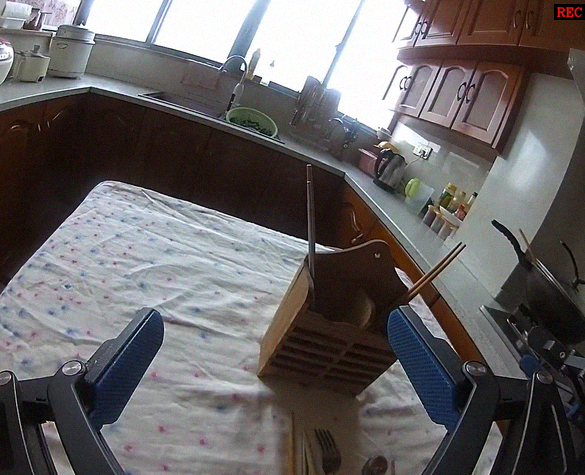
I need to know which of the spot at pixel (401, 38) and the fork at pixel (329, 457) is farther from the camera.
the spot at pixel (401, 38)

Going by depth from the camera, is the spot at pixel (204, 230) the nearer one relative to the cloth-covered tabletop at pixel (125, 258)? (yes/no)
no

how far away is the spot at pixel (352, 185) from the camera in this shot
1.352 metres

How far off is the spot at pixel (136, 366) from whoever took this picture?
0.081 metres

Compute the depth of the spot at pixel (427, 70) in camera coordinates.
1.366 metres

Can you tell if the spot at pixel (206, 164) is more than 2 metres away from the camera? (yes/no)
no

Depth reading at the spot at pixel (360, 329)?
0.270 metres

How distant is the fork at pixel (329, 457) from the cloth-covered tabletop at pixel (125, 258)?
0.367 metres

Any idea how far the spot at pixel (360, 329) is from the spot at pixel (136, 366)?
0.229 metres

